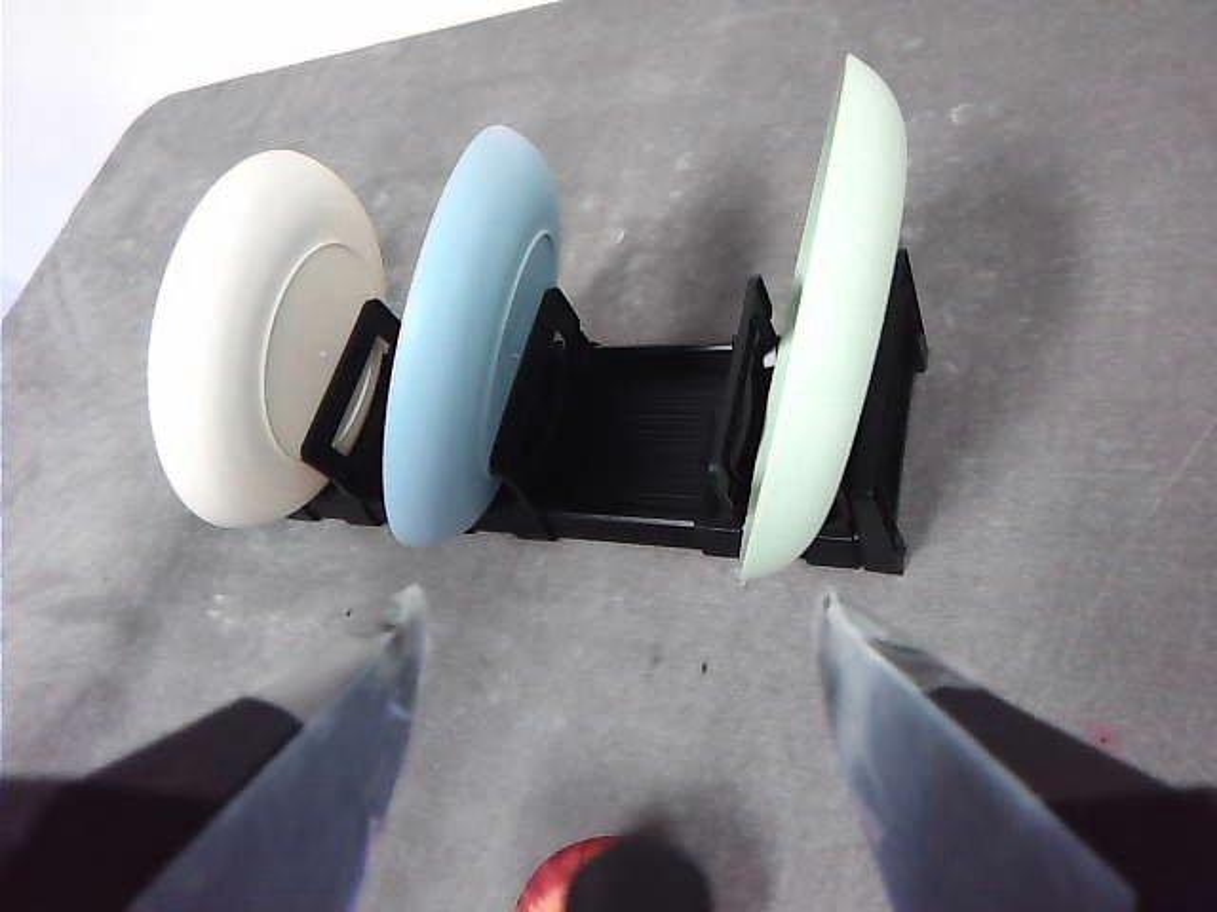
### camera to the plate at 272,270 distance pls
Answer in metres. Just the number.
0.399

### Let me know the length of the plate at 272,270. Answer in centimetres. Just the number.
18.5

